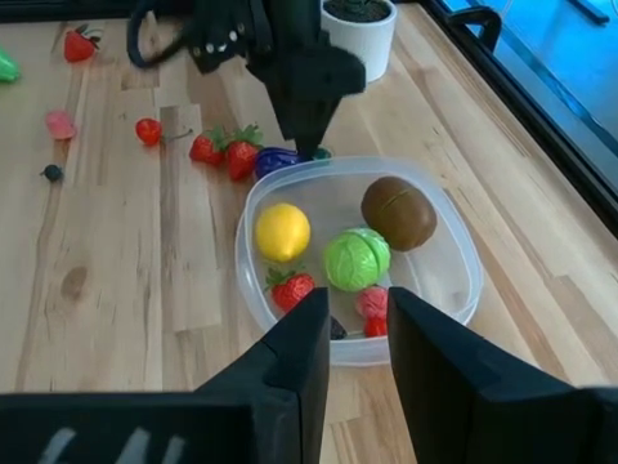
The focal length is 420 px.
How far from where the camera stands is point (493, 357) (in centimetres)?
6.7

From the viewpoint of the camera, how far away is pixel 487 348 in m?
0.070

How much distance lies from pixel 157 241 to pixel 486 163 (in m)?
0.340

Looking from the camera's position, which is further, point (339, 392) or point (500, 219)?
point (500, 219)

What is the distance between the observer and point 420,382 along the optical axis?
78 millimetres

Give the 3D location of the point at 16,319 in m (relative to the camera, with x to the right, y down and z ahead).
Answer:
(-0.213, 0.063, 0.309)

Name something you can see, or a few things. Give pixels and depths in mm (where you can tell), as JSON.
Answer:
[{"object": "yellow lemon", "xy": [282, 232], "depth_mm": 312}, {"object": "green round fruit", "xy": [354, 258], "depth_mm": 306}, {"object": "brown kiwi", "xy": [398, 212], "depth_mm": 316}, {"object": "clear tupperware", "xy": [458, 258]}]

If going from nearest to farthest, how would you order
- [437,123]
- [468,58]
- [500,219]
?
[500,219] < [437,123] < [468,58]

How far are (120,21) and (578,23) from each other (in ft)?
10.977

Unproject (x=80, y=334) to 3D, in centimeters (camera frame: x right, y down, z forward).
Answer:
(-16.4, 7.3, 30.3)

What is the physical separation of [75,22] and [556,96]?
8.006 feet

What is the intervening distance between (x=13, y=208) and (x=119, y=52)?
27.2cm

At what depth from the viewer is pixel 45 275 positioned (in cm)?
33.3

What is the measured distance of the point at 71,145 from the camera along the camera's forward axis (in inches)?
16.91

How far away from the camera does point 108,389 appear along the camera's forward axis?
28.0 centimetres

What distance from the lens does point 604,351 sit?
1.021 feet

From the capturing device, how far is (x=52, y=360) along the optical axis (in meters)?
0.291

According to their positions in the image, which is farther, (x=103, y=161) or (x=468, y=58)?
(x=468, y=58)
